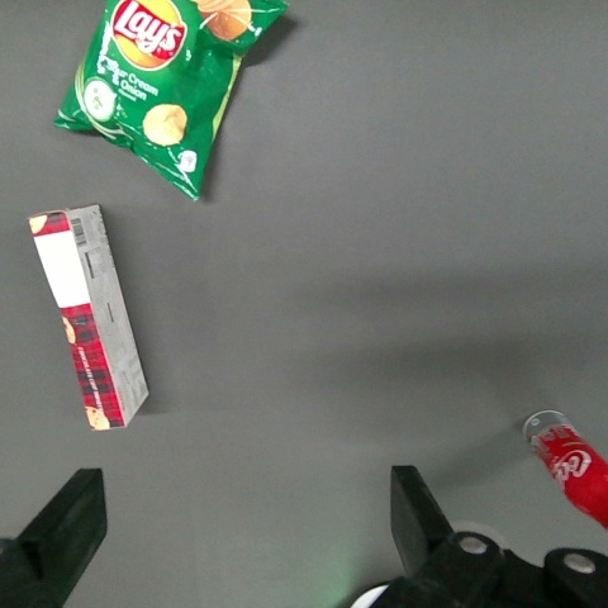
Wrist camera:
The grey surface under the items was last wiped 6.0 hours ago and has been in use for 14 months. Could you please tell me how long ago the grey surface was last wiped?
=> 6.0 hours ago
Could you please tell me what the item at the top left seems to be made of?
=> Thin, shiny plastic film
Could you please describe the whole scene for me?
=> A green bag of Lay's Sour Cream & Onion chips, a box with a red plaid pattern and cookie pictures, and a red Coca-Cola container lie spread out on a plain grey surface. Black gripper fingers reach in from the bottom edge, and a few soft shadows fall across the surface.
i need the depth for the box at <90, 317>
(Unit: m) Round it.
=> 0.50
